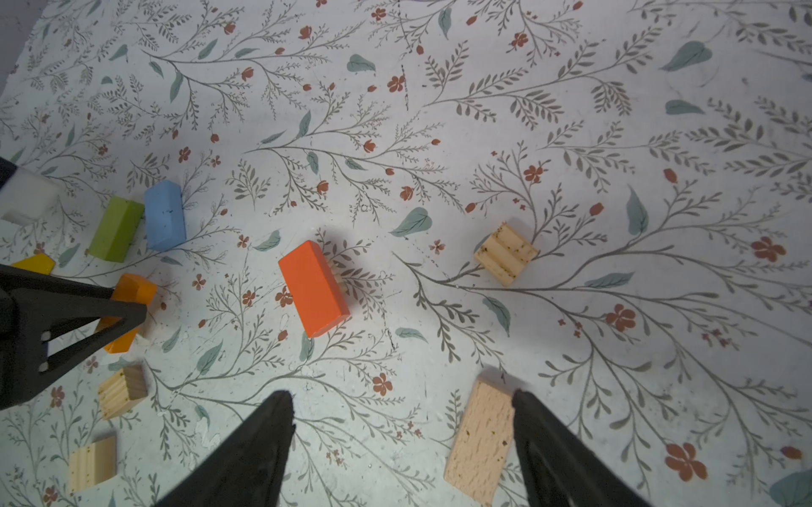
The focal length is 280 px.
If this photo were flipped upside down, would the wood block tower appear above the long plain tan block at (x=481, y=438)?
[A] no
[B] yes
A
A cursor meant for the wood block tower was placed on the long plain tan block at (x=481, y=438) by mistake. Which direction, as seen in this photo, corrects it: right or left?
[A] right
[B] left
B
